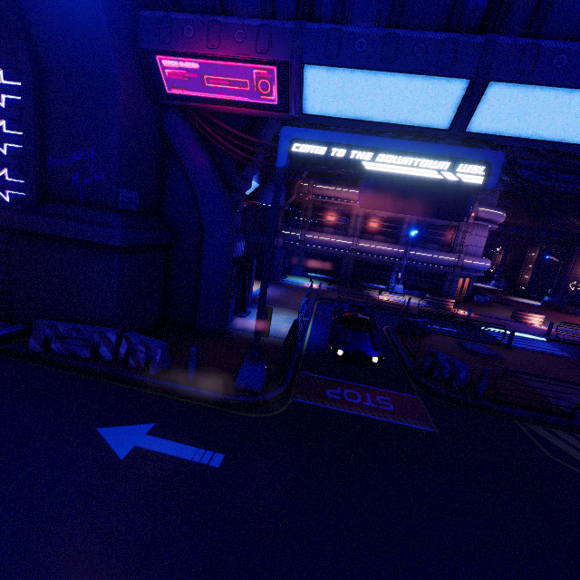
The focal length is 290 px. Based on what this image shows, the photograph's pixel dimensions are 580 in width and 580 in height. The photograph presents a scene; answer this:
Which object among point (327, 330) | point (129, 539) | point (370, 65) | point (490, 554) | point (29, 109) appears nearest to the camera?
point (129, 539)

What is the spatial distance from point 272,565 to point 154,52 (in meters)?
12.9

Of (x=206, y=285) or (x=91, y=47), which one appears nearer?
(x=91, y=47)

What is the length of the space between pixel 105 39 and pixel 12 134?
14.4ft

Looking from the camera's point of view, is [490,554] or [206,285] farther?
[206,285]

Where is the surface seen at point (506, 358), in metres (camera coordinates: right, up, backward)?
(11.04, -3.49, -14.81)

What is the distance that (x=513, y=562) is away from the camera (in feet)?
16.5

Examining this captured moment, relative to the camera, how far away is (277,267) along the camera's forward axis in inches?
1003

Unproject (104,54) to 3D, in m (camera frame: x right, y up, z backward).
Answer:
(-5.22, 6.63, -8.17)

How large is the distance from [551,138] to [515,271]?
4842 cm

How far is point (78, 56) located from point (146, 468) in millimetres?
11039

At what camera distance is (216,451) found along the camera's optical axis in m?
6.38

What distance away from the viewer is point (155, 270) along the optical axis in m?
11.2

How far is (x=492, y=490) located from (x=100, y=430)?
8870mm

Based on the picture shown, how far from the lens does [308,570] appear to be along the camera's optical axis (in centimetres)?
443

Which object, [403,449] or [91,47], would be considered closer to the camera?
[403,449]

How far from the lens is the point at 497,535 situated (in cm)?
547

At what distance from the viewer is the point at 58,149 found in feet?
29.9

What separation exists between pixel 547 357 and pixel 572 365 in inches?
39.6

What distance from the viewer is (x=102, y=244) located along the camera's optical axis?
28.7 ft

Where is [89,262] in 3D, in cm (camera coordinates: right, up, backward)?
(-638, 88, -922)

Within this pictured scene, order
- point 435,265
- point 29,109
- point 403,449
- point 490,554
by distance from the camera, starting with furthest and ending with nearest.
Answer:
point 435,265
point 29,109
point 403,449
point 490,554

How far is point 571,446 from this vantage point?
859 centimetres
